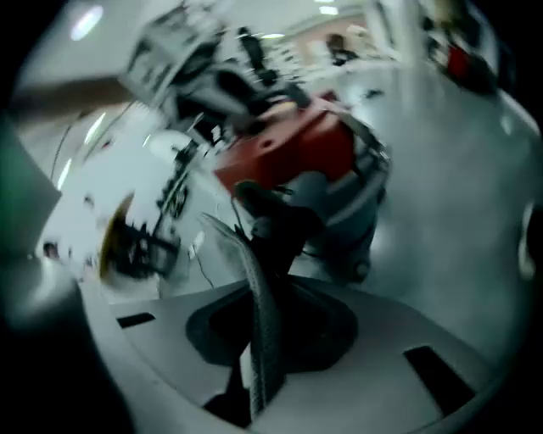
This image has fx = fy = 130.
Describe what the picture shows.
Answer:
A blurry, tilted fisheye view shows a dark gripper in front of a red and grey canister-shaped machine on a shiny grey floor, with cluttered equipment in the background.
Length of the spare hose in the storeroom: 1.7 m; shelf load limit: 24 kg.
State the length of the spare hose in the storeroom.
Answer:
The spare hose in the storeroom is 1.7 m long.
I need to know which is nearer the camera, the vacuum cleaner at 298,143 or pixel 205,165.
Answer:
vacuum cleaner at 298,143
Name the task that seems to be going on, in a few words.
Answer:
Possibly handling a red and grey machine
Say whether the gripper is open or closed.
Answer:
The gripper looks closed, though the blur makes it hard to be certain.
